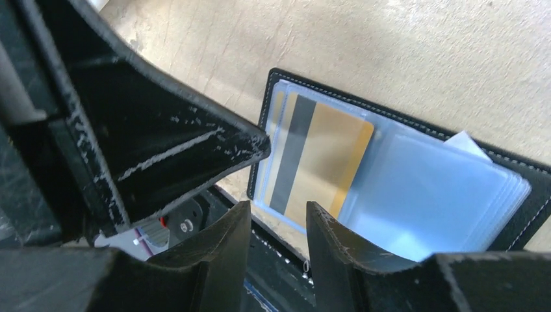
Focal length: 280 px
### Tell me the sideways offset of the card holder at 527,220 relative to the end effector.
Right: 11 centimeters

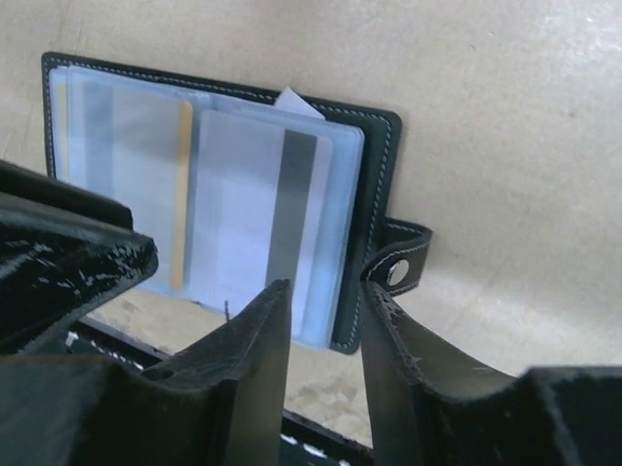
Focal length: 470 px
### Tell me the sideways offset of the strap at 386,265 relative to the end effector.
Right: 2 centimeters

